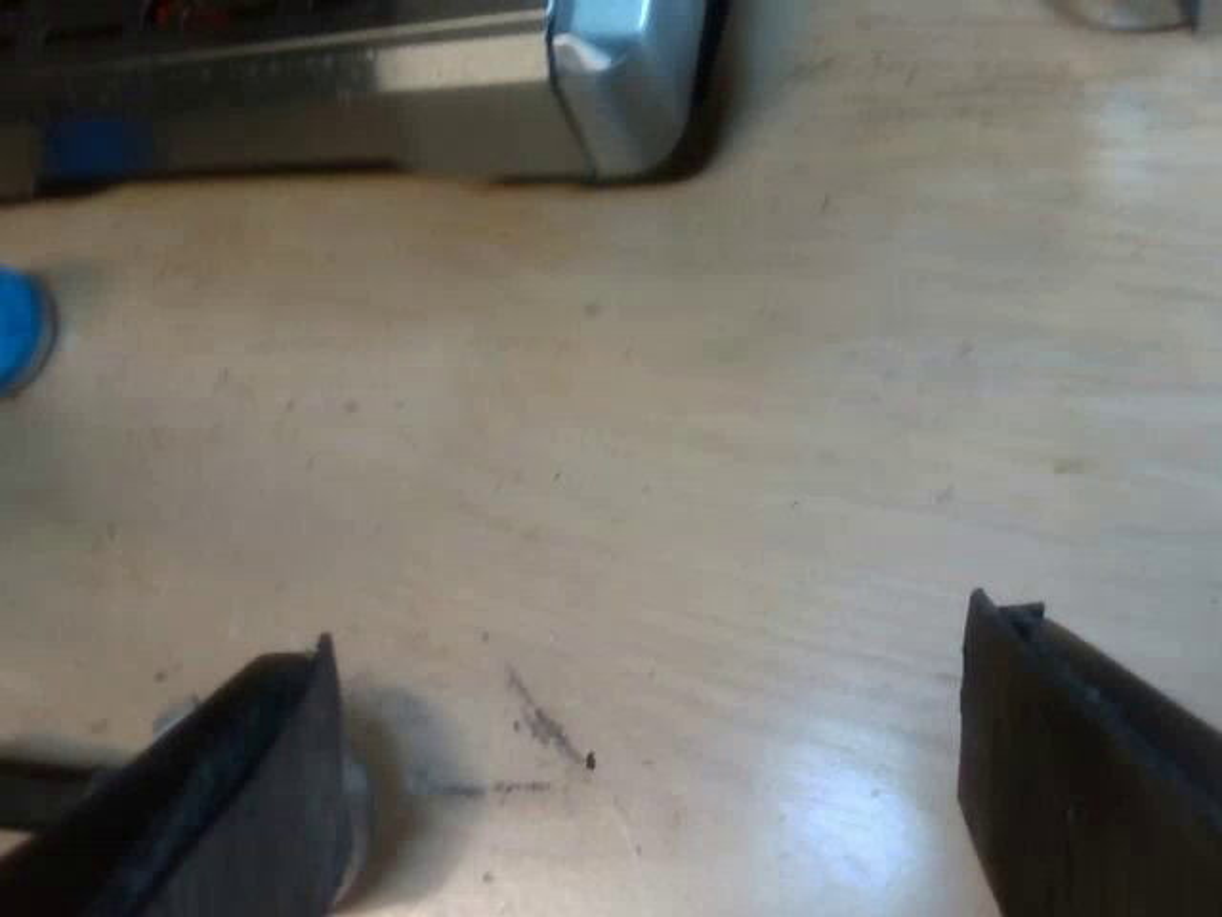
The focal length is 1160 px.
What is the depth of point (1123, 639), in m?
0.259
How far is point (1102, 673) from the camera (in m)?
0.092
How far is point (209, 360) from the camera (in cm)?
39.0
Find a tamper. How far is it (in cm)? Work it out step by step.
Pixel: (20, 325)
Edges: (29, 274), (29, 383)
Apparent size = 383 - 274 = 109 px
Physical size ~ 3.9 cm
Distance = focal length * physical size / apparent size = 1160 * 3.9 / 109 = 41.5 cm
